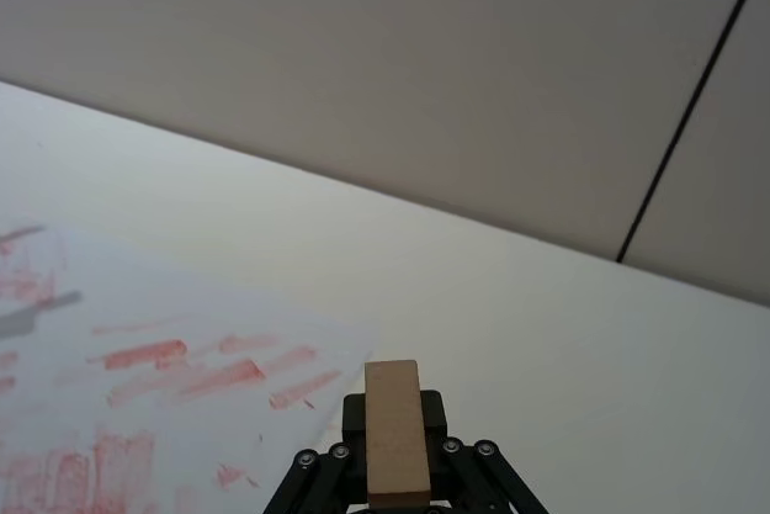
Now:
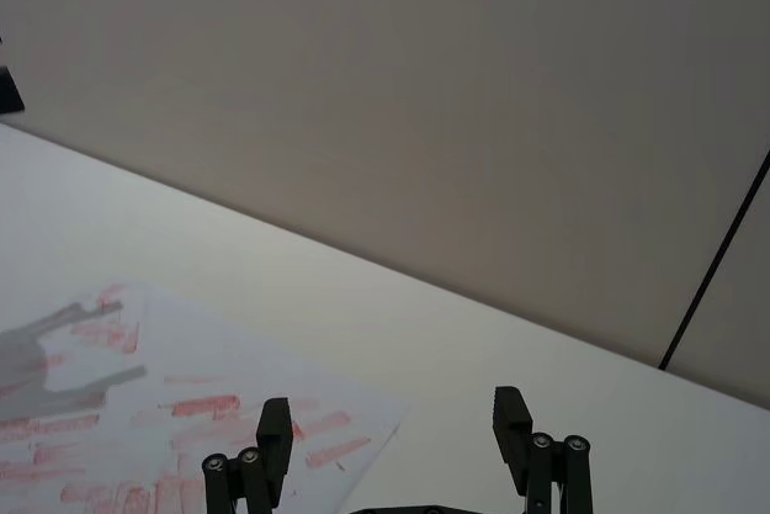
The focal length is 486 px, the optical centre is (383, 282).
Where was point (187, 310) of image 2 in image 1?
[112, 251]
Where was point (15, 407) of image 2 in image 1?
out of view
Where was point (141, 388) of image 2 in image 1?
[64, 343]
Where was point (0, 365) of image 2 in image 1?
out of view
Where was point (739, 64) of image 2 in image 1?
out of view
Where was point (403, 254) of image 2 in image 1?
[353, 175]
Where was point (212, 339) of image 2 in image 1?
[145, 281]
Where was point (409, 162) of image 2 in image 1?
[353, 66]
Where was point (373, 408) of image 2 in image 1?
[338, 339]
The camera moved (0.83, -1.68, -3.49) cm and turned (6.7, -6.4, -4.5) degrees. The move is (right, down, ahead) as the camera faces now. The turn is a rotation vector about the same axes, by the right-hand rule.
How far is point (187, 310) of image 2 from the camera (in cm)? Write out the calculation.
In image 1: (112, 251)
Lens distortion: small
Without the rotation = (112, 251) rotated by (-6.7, 6.4, 4.5) degrees = (181, 290)
Parallax in y = 290 − 310 = -20 px
Pixels from centre = 290 − 282 = 8 px
Depth = (focal length × move down − pixels from centre × move ahead) / parallax = (486 × (-1.68) − 8 × (-3.49)) / (-20) = (-816.48 − (-27.92)) / (-20) = -788.56 / (-20) = 39.4 cm
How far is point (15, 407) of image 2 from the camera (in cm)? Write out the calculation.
In image 1: out of view, so can't triangulate
Estimated depth ≈ 30.1 cm
